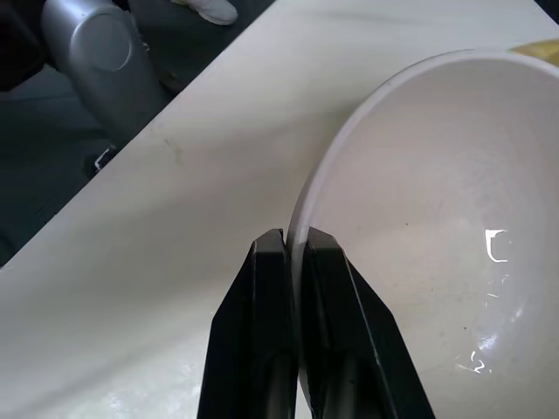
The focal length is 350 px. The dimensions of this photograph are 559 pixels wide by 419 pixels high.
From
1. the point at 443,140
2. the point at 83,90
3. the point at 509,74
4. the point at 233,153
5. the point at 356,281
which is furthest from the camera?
the point at 83,90

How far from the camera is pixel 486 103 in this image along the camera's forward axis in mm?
112

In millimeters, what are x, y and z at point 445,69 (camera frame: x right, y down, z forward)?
(46, -37, 91)

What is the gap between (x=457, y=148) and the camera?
128mm

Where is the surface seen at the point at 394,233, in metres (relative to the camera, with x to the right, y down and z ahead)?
(0.046, 0.009, 0.132)

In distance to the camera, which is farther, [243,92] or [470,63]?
[243,92]

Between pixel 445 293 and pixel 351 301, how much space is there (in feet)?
0.298

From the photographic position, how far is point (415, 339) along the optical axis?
13.3 centimetres

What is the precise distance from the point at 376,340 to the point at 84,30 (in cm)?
38.0

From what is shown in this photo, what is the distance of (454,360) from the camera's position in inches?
5.28

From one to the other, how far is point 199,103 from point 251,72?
6.2cm

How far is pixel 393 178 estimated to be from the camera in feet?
0.413

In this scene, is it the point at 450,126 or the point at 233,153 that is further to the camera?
the point at 233,153

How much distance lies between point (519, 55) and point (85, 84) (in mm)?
382

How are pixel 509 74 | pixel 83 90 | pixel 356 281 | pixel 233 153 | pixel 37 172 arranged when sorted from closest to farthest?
pixel 356 281, pixel 509 74, pixel 233 153, pixel 83 90, pixel 37 172

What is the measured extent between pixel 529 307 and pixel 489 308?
0.053 feet

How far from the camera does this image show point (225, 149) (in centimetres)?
28.5

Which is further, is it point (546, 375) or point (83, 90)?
point (83, 90)

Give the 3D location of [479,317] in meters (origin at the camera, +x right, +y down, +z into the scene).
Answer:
(0.084, 0.044, 0.139)

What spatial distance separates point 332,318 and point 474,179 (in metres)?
0.104

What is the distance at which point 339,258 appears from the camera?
75mm

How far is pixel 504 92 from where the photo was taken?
0.107 metres

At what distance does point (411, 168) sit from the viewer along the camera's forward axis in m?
0.127
